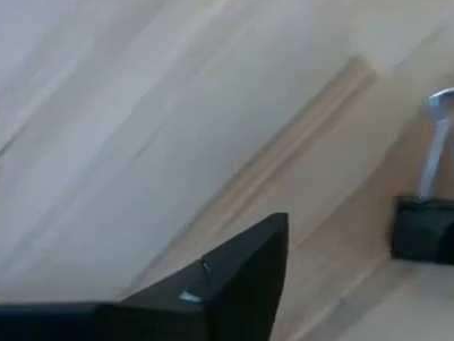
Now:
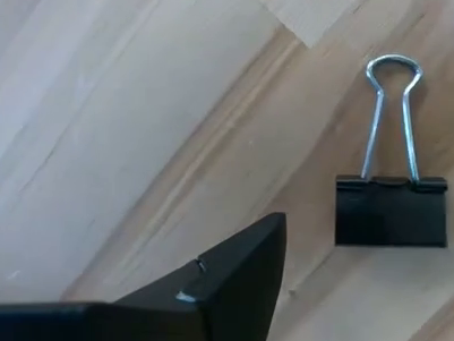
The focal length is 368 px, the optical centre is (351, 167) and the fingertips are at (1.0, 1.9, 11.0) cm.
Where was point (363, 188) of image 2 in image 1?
[419, 207]
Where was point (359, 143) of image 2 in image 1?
[419, 167]
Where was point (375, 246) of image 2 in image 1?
[426, 262]
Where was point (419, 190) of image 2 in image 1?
out of view
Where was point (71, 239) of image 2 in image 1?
[144, 233]
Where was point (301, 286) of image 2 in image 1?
[351, 294]
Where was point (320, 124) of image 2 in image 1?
[385, 146]
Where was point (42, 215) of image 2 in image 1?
[120, 210]
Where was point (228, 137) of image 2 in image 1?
[300, 149]
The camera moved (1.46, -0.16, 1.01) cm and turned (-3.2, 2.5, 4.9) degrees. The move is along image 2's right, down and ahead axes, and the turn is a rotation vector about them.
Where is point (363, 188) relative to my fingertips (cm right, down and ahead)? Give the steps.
Match in image 1: (419, 207)
Lens distortion: small
Without the rotation = (419, 207) rotated by (3.2, -2.5, -4.9) degrees = (405, 181)
Disparity in x = 405 - 363 = 42 px
Pixels from centre = 405 - 351 = 54 px
Depth = (focal length * move right - pixels from centre * move ahead) / disparity = (368 * 1.46 - 54 * 1.01) / 42 = (537.28 - 54.54) / 42 = 482.74 / 42 = 11.5 cm
Right of the camera = (x - centre x) * depth / focal length = (363 - 351) * 11.5 / 368 = 0.4 cm
Down from the camera = (y - centre y) * depth / focal length = (188 - 167) * 11.5 / 368 = 0.7 cm
From the fingertips = (right, down, depth) - fingertips = (0.4, 0.7, 11.5) - (1.0, 1.9, 11.0) = (-0.6, -1.2, 0.5) cm
Between the fingers? maybe
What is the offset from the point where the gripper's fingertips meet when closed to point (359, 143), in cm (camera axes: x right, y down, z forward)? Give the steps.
Match in image 1: (419, 167)
Lens distortion: small
Without the rotation = (419, 167) rotated by (3.2, -2.5, -4.9) degrees = (402, 141)
Disparity in x = 402 - 359 = 43 px
Pixels from centre = 402 - 351 = 51 px
Depth = (focal length * move right - pixels from centre * move ahead) / disparity = (368 * 1.46 - 51 * 1.01) / 43 = (537.28 - 51.51) / 43 = 485.77 / 43 = 11.3 cm
Right of the camera = (x - centre x) * depth / focal length = (359 - 351) * 11.3 / 368 = 0.2 cm
Down from the camera = (y - centre y) * depth / focal length = (143 - 167) * 11.3 / 368 = -0.7 cm
From the fingertips = (right, down, depth) - fingertips = (0.2, -0.7, 11.3) - (1.0, 1.9, 11.0) = (-0.8, -2.6, 0.3) cm
Between the fingers? no
